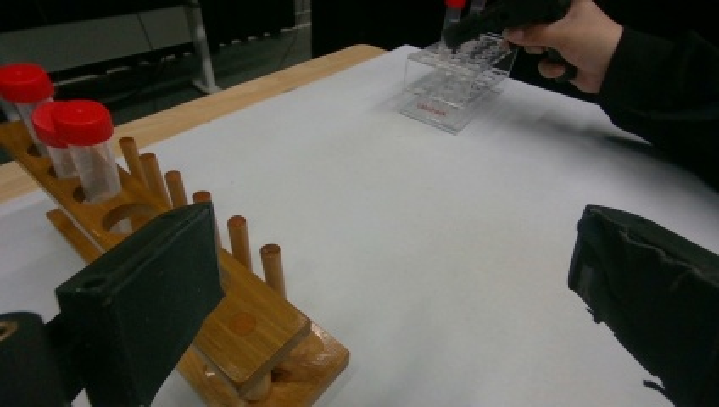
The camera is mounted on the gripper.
- How far does the camera sit from pixel (380, 211) (mm)?
- 321 mm
- Let me know the depth of pixel (134, 111). (in mm)
- 1614 mm
- Length of the straight line joining pixel (494, 89) and pixel (278, 50) (mm)?
- 2071 mm
- If I'm looking through this camera, how far away is pixel (241, 36) (mm)?
- 2307 mm
- With pixel (346, 150) as zero, what's the depth of pixel (494, 89) (mm)?
- 133 mm
- Tell me if pixel (278, 50) is farther away than pixel (309, 70). Reply YES or NO.
- YES
- Can you estimate how far pixel (134, 111) is from pixel (380, 211) (mm)?
- 1693 mm
